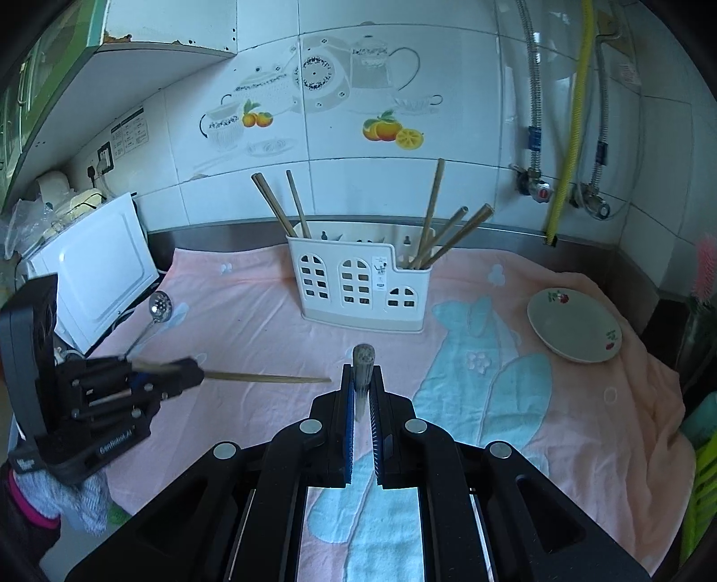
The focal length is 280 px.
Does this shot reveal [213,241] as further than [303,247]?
Yes

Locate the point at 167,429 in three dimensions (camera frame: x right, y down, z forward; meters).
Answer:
(-0.248, 0.163, 0.270)

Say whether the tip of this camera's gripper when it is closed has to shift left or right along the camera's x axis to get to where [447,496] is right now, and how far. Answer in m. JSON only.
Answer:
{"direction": "right", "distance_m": 0.018}

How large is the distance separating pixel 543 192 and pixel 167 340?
0.668 m

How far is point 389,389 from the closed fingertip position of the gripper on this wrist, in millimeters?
211

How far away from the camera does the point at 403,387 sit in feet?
1.069

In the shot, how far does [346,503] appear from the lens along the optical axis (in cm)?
21.5

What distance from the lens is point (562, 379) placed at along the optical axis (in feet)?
0.976

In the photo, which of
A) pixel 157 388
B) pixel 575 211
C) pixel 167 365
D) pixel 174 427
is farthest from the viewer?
pixel 575 211

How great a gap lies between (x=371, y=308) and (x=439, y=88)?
37.1 cm

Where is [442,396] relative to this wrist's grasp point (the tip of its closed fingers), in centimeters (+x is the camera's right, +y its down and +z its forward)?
(10.2, 7.5, 18.0)

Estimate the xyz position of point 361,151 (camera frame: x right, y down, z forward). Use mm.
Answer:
(7, -258, 415)

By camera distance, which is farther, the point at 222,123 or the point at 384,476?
the point at 222,123

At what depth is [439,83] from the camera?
31.7 centimetres

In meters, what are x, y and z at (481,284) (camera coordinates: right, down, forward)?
(0.229, -0.037, 0.474)

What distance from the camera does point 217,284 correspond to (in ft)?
1.731

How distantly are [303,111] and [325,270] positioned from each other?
0.949ft

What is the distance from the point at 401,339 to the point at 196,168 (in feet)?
1.774

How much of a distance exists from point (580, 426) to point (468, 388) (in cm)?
16.7

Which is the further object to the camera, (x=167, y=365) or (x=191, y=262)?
(x=191, y=262)

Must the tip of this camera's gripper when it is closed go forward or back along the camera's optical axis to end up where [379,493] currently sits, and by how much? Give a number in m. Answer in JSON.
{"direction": "forward", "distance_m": 0.094}

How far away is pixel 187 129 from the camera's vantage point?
0.408 metres

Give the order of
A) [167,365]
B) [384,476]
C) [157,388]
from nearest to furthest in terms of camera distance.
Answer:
[384,476] → [157,388] → [167,365]

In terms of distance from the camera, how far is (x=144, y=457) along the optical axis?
0.755ft

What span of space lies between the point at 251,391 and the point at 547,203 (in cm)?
57.3

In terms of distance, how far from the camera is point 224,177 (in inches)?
18.67

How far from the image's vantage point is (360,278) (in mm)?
360
